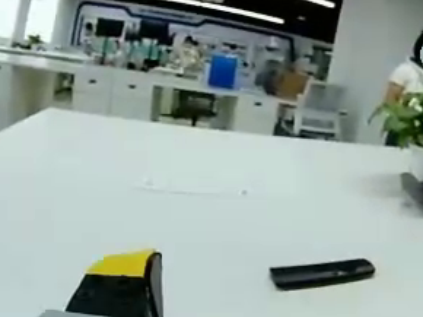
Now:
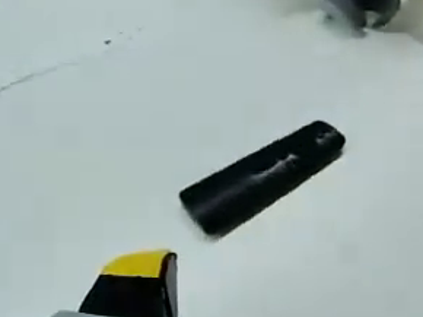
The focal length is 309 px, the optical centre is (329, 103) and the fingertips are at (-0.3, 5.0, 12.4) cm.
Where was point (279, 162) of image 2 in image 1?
[330, 271]
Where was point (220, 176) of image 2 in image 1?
[296, 268]
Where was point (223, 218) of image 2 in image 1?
[289, 285]
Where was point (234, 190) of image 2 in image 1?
[300, 275]
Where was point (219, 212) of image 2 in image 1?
[288, 282]
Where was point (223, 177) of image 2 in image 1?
[297, 269]
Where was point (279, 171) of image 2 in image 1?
[328, 276]
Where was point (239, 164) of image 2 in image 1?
[308, 266]
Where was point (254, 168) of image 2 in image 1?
[315, 270]
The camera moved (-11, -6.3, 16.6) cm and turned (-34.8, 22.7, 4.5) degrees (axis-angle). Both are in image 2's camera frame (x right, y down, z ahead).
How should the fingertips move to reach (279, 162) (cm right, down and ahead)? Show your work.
Match in image 1: (330, 271)
Lens distortion: too large to triangulate
Depth ≈ 23.3 cm
Right of the camera = (x - centre x) × depth / focal length = (279 - 329) × 23.3 / 309 = -3.8 cm
Down from the camera = (y - centre y) × depth / focal length = (162 - 103) × 23.3 / 309 = 4.4 cm
Offset = (right, down, depth) - fingertips = (-3.8, 4.4, 23.3) - (-0.3, 5.0, 12.4) = (-3.5, -0.6, 10.9) cm
Would the fingertips close on that exact spot? no
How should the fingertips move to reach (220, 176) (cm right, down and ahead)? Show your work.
Match in image 1: (296, 268)
Lens distortion: too large to triangulate
Depth ≈ 20.8 cm
Right of the camera ≈ -7.8 cm
Down from the camera ≈ 5.2 cm
Offset = (right, down, depth) - fingertips = (-7.8, 5.2, 20.8) - (-0.3, 5.0, 12.4) = (-7.5, 0.2, 8.4) cm
Would the fingertips close on that exact spot? no
